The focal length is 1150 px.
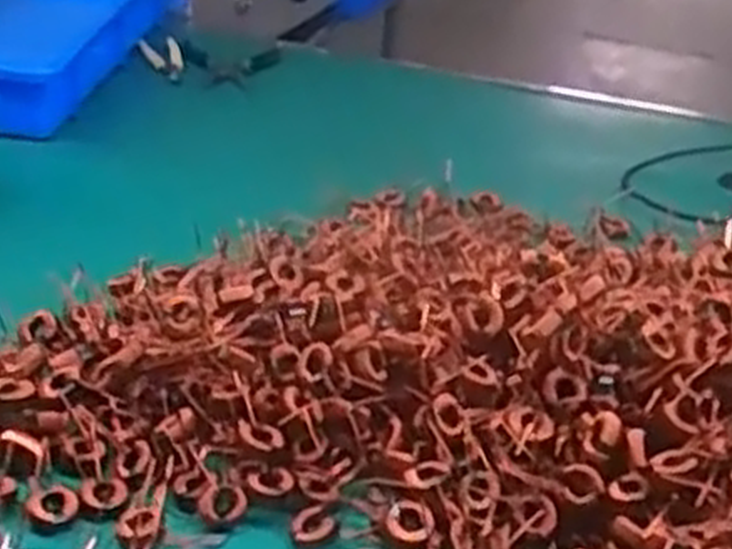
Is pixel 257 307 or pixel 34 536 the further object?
pixel 257 307

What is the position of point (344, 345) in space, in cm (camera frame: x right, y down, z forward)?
(-1.3, 4.3, 70.2)

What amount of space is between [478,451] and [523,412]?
0.117 feet

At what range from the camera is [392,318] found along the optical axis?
716 mm

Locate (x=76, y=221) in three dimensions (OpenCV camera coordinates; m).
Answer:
(-0.273, -0.050, 1.083)

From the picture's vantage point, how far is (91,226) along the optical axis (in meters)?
1.082

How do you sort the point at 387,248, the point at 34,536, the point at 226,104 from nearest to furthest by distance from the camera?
the point at 34,536
the point at 387,248
the point at 226,104

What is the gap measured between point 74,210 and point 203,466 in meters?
0.500

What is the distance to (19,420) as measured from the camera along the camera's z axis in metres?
0.660

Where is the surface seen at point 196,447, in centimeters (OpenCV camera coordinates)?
(-9.7, 9.9, 66.0)

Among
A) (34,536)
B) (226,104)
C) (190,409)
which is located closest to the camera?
(34,536)

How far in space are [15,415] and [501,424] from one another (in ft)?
0.908

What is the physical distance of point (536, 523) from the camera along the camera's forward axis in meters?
0.615

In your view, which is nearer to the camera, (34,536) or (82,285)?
(34,536)

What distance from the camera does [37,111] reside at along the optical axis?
3.503ft

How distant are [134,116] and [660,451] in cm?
73.5

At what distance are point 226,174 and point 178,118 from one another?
0.286 feet

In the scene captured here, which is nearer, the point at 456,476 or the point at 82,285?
the point at 456,476

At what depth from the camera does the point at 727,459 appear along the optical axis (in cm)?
59.3

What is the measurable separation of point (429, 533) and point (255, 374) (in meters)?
0.142

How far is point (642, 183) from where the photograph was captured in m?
1.134

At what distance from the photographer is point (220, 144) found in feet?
3.920

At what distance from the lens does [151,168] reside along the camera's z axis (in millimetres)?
1141
